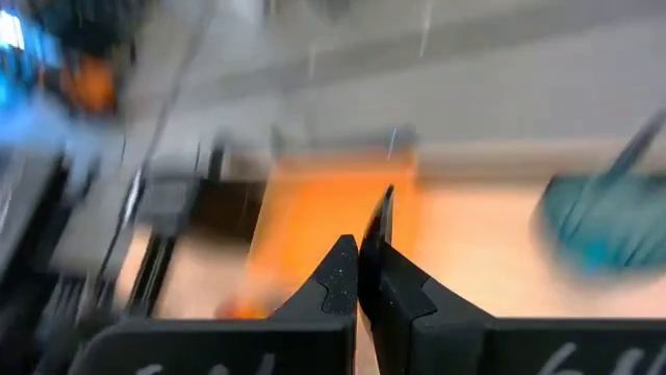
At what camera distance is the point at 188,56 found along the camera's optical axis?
123.28 inches

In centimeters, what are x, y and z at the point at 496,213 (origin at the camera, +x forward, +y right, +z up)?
(44.8, 22.3, -3.0)

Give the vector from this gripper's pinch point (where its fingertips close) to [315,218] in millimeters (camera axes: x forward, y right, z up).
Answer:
(483, -35, -29)

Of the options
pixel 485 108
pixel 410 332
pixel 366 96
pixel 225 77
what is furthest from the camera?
pixel 225 77

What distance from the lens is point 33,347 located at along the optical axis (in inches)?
14.86

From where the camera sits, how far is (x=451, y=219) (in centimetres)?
47.4

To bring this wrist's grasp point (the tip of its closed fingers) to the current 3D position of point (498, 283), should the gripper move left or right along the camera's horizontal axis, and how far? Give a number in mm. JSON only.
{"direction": "right", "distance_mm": 200}

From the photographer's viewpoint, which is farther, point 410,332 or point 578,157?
point 578,157

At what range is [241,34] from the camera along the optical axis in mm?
2732

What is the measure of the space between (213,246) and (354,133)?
1152mm

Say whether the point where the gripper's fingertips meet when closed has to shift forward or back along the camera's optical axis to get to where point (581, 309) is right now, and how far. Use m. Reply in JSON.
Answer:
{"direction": "forward", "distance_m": 0.258}

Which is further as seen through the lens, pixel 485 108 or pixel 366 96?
pixel 366 96

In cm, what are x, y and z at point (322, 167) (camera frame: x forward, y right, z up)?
(60.2, -1.4, 4.2)

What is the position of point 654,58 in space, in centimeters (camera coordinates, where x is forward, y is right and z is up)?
(113.5, 109.7, 44.6)

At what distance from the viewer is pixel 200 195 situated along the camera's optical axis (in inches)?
20.88

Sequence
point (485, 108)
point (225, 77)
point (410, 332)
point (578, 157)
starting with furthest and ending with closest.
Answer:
point (225, 77) → point (485, 108) → point (578, 157) → point (410, 332)

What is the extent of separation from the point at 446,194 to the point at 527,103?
3.499 ft

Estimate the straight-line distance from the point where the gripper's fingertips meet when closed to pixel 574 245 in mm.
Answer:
398

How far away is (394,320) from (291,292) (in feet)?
1.699

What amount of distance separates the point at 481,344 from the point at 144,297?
84.4cm

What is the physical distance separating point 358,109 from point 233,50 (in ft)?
4.945

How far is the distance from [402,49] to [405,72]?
6.12 inches

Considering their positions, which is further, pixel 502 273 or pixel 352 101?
pixel 352 101

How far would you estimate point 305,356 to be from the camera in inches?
1.40

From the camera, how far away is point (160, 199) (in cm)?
58.9

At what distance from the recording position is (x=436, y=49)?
5.354 ft

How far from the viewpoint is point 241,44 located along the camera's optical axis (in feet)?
8.780
